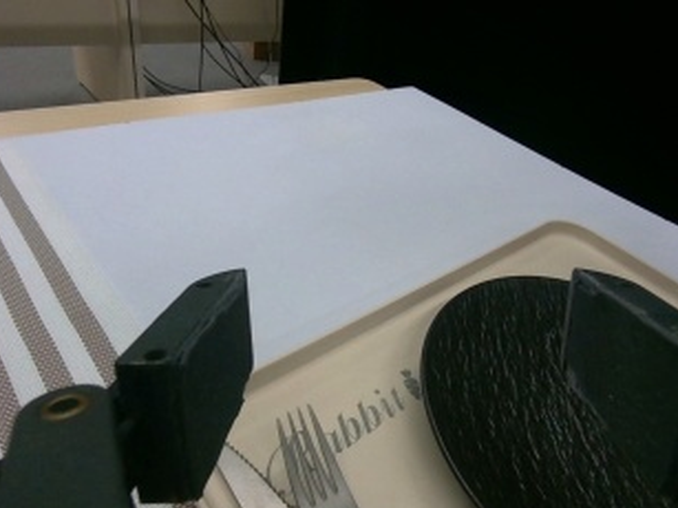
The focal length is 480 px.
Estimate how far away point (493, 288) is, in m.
0.316
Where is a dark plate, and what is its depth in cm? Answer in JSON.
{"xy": [546, 475], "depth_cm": 22.9}
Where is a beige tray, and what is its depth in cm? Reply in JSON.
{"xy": [350, 374], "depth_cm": 26.5}
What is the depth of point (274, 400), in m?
0.243
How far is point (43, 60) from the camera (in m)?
1.928
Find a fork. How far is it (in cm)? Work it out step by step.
Location: (327, 504)
Endpoints: (292, 487), (338, 466)
Span in pixels = √((338 − 292)² + (487 − 466)²) = 51 px
Physical span ≈ 2.3 cm
Depth = focal length × physical span ÷ span in pixels = 480 × 2.3 ÷ 51 = 21.6 cm
